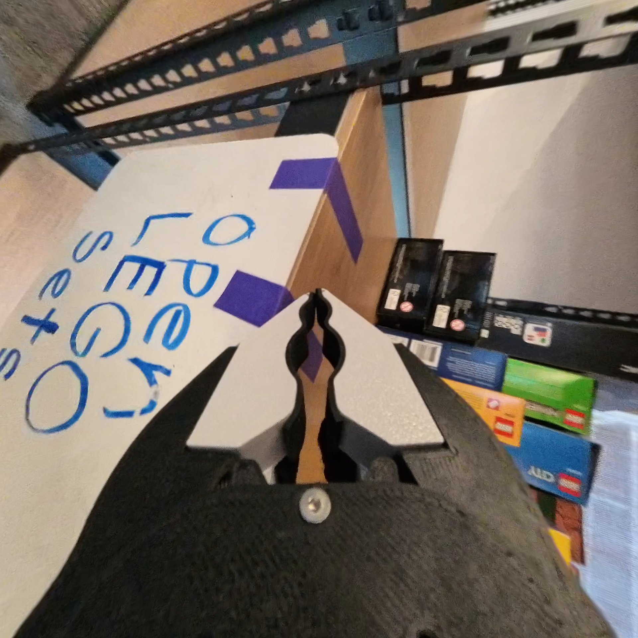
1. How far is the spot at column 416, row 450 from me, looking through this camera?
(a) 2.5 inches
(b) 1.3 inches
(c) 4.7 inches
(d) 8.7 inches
(a) 2.5 inches
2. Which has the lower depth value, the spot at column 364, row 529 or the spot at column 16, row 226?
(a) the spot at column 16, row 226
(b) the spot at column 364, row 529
(b) the spot at column 364, row 529
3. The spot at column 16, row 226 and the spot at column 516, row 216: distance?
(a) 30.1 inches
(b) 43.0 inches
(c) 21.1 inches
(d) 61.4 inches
(b) 43.0 inches
